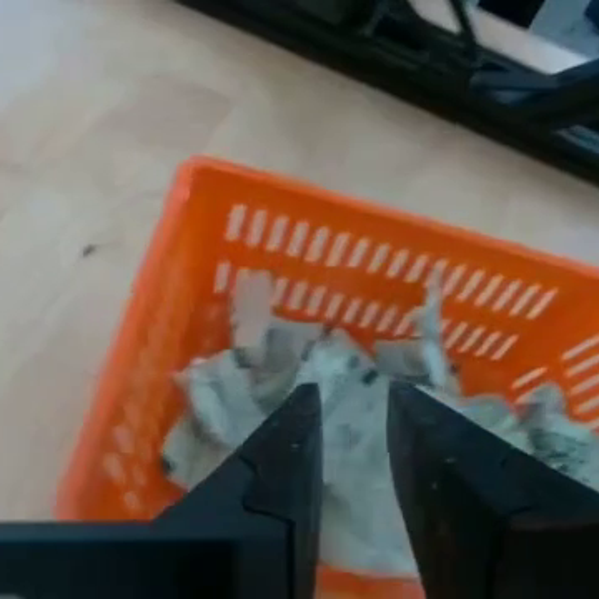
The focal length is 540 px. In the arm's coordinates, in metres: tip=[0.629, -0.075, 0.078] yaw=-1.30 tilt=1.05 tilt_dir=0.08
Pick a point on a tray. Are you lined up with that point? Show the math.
Tray: at (180, 316)
Going straight down, the gripper lands at: (262, 510)
Gap right in the image ≈ -0.033 m
Gap up in the image ≈ 0.048 m
Image right, in the arm's axes = (cos(yaw), sin(yaw)) = (cos(-1.30), sin(-1.30)) = (0.267, -0.964)
Image up, in the arm's axes = (-sin(yaw), cos(yaw)) = (0.964, 0.267)
Move = gap right × image right + gap up × image up = -0.033 × (0.267, -0.964) + 0.048 × (0.964, 0.267) = (0.037, 0.045) m
New position = tip + move = (0.629, -0.075) + (0.037, 0.045) = (0.666, -0.030) m
Distance to move = √(0.037² + 0.045²) = 0.058 m
Lined up (within 0.02 m)? 0.058 ≥ 0.02, so no
